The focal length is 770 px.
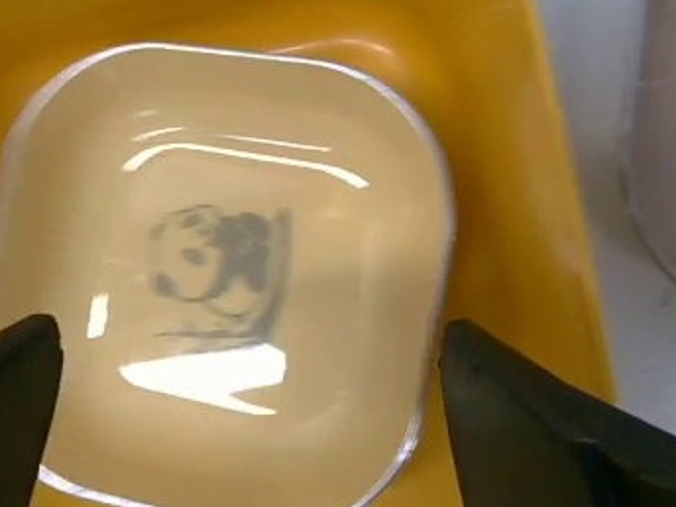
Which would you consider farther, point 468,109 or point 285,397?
point 285,397

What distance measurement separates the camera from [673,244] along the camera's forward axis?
0.857ft

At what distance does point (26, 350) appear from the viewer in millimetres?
129

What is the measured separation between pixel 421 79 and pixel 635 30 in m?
0.07

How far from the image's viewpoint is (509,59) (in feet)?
0.56

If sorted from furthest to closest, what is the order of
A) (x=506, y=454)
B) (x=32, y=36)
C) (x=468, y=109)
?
(x=32, y=36)
(x=468, y=109)
(x=506, y=454)

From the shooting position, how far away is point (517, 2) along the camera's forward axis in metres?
0.16

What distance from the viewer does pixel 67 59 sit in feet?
0.90

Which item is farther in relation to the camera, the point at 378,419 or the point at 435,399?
the point at 435,399

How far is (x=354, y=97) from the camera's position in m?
0.23

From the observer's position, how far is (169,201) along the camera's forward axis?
26.3 cm

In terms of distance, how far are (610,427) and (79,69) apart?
0.656ft

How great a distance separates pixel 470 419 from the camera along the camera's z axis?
0.430ft

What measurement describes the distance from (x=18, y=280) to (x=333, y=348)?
10.5cm

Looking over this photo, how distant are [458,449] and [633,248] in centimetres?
14.9

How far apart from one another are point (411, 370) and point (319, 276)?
4.6cm

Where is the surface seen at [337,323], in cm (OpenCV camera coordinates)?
(-0.1, 2.3, 25.6)

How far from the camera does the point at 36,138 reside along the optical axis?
23.7 centimetres

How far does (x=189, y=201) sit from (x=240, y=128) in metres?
0.03

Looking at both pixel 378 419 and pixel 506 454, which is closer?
pixel 506 454

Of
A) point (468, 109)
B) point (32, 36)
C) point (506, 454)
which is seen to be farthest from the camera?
point (32, 36)

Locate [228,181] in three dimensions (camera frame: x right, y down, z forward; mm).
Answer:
(-37, -24, 259)

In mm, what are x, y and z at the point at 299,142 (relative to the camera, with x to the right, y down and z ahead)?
(-13, -36, 249)
